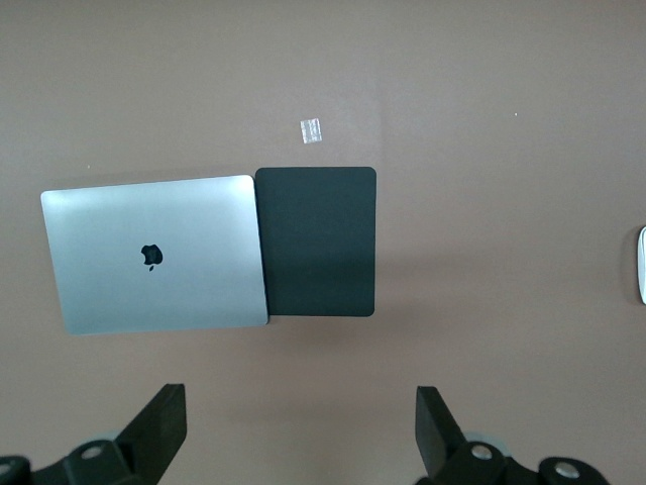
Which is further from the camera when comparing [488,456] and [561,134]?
[561,134]

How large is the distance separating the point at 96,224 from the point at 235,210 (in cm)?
19.8

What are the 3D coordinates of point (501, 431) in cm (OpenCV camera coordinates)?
(25.7, 27.1, 56.9)

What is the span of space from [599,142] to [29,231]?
2.576ft

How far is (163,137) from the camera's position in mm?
524

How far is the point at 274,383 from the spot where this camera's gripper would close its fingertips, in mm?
438

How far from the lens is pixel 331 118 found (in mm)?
509

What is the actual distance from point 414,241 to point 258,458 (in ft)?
1.328

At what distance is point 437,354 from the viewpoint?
55.5cm

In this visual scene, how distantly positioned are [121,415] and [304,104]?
0.537m

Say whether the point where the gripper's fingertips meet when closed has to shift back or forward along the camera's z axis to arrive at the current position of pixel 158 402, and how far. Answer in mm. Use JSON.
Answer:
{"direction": "back", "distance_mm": 32}

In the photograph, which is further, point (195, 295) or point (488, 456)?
point (195, 295)

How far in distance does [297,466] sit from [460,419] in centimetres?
25.7

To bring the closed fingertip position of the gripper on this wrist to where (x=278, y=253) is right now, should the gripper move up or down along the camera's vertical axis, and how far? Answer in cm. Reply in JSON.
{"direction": "up", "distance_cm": 5.4}

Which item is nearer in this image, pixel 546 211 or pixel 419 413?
pixel 419 413

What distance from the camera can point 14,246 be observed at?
1.840 feet

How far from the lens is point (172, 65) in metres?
0.508

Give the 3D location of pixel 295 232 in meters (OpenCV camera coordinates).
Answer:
(-0.042, -0.019, 0.533)

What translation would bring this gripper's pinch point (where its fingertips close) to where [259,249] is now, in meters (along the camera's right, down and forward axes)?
(-0.079, -0.059, 0.366)

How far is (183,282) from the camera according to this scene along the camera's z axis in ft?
1.781

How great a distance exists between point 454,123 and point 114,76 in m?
0.451

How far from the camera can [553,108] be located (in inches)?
19.39

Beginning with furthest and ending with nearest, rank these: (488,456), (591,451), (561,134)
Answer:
(591,451) → (561,134) → (488,456)

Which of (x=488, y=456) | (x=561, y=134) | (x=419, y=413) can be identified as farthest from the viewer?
(x=561, y=134)

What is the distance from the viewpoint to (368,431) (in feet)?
1.904

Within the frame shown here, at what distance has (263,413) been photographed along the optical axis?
58.4 cm

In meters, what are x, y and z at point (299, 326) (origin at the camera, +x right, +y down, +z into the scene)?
(-0.038, 0.114, 0.558)
